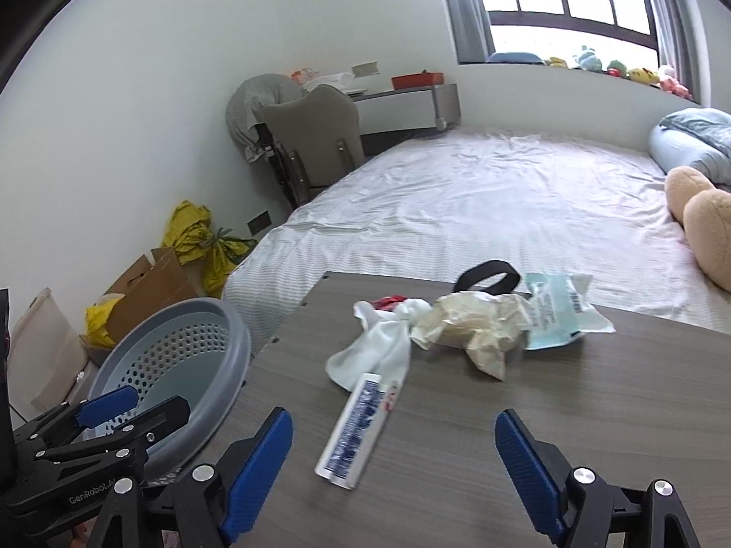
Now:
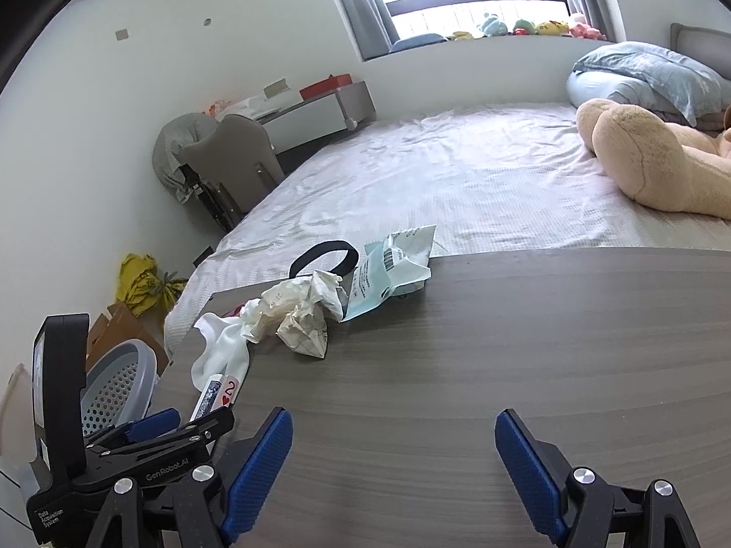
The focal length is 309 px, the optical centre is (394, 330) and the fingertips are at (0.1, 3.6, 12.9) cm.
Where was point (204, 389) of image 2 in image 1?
[356, 389]
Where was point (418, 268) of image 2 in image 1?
[602, 320]
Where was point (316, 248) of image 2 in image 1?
[486, 266]
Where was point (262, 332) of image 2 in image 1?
[437, 340]
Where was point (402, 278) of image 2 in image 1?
[588, 324]
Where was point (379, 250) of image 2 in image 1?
[561, 289]
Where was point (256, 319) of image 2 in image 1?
[435, 325]
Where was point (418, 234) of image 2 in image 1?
[582, 281]
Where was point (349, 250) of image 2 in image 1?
[509, 273]
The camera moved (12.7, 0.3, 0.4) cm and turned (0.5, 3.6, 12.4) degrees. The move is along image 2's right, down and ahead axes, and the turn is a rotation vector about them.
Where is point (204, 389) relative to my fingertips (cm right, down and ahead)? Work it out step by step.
Match in image 1: (356, 389)
Lens distortion: too large to triangulate
Depth ≈ 22.0 cm
Right of the camera ≈ -16.0 cm
Down from the camera ≈ 5.0 cm
Offset = (right, down, depth) - fingertips = (-16.0, 5.0, 22.0) - (0.1, 3.6, 12.9) = (-16.1, 1.4, 9.1) cm
Would closing now pinch that exact spot? no
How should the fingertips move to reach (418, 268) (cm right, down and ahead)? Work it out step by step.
Match in image 1: (602, 320)
Lens distortion: too large to triangulate
Depth ≈ 21.1 cm
Right of the camera = (x - centre x) × depth / focal length = (418 - 394) × 21.1 / 309 = 1.6 cm
Down from the camera = (y - centre y) × depth / focal length = (268 - 330) × 21.1 / 309 = -4.2 cm
Offset = (right, down, depth) - fingertips = (1.6, -4.2, 21.1) - (0.1, 3.6, 12.9) = (1.5, -7.8, 8.2) cm
Would closing now pinch that exact spot? no
